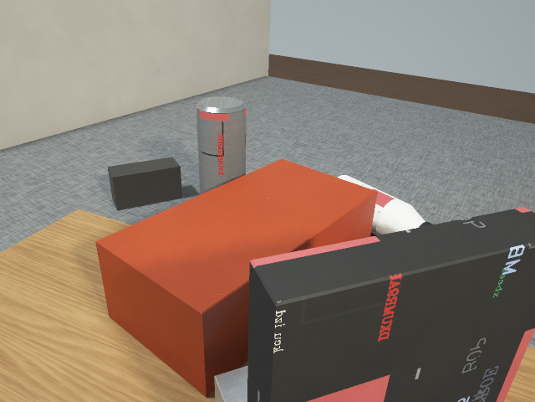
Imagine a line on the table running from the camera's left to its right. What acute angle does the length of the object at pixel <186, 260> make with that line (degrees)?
50
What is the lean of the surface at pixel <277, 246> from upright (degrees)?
90
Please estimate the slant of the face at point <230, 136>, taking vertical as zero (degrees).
0
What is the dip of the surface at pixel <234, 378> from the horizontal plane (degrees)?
0
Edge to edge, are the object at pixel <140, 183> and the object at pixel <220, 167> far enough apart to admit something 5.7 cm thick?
no
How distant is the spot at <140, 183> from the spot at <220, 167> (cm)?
11.4
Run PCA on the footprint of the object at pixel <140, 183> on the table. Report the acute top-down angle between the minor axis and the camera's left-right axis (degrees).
62
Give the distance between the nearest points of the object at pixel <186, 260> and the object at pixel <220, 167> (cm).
3.0
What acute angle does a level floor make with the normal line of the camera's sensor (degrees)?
28
